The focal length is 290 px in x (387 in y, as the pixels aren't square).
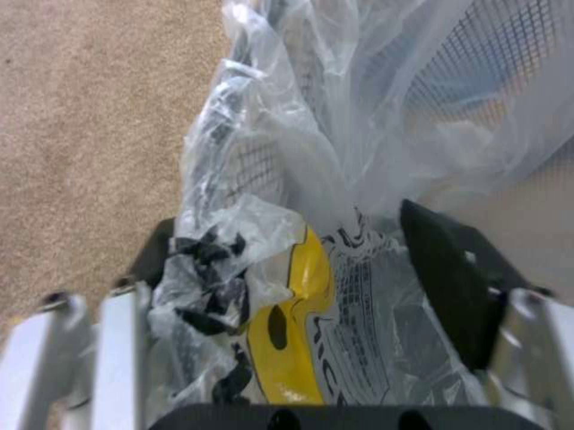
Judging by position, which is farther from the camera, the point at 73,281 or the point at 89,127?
the point at 89,127

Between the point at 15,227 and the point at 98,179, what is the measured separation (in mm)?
90

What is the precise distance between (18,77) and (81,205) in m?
0.17

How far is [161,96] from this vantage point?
37.3cm

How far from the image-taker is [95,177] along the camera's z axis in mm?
336

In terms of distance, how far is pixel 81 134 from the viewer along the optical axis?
0.35 meters

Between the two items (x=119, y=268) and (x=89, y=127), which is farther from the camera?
(x=89, y=127)

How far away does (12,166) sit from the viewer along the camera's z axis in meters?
0.33

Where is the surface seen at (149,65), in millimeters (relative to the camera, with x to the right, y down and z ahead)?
(-186, -153, 384)

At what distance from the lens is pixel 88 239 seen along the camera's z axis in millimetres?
315

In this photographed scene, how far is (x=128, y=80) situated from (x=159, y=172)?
11.5 cm

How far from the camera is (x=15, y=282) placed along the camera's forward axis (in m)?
0.30

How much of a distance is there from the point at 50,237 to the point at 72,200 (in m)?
0.04

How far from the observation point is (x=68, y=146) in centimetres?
34.4

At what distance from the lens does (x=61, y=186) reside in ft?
1.08

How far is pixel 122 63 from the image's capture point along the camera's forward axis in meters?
0.38

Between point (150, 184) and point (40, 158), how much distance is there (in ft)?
0.44

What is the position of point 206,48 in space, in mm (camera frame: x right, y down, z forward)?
(-113, -175, 397)

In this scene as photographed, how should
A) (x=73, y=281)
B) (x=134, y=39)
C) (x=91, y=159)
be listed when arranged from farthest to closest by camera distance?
(x=134, y=39), (x=91, y=159), (x=73, y=281)

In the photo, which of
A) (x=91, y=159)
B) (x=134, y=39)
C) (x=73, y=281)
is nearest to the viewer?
(x=73, y=281)

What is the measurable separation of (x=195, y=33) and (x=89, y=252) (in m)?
0.26

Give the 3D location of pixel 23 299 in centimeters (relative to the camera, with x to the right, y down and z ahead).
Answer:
(-27.2, 6.3, 29.2)

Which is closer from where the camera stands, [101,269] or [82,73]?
[101,269]
